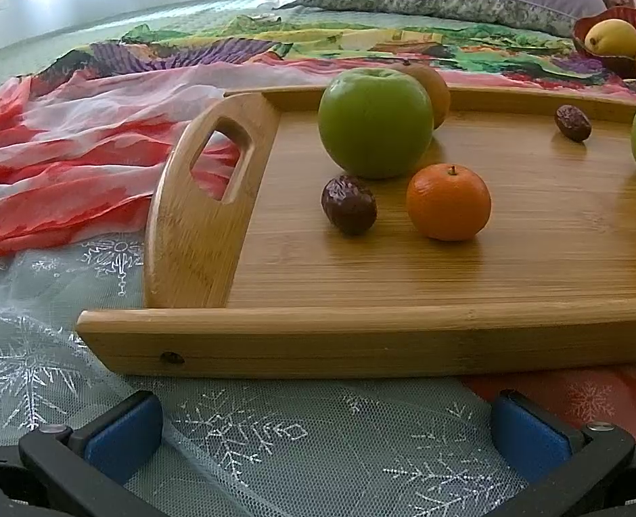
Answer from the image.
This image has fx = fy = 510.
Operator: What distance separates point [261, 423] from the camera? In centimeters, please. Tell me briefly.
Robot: Looks like 14.0 centimetres.
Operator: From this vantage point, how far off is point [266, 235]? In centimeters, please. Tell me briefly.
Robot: It's 21.6 centimetres away.
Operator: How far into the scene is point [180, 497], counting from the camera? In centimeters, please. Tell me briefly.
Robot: About 12.0 centimetres from the camera.
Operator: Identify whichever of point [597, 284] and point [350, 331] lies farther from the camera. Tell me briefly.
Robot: Point [597, 284].
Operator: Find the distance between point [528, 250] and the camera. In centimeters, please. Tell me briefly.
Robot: Roughly 20.0 centimetres from the viewpoint.
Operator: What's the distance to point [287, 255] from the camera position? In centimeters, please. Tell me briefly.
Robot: Roughly 20.4 centimetres.
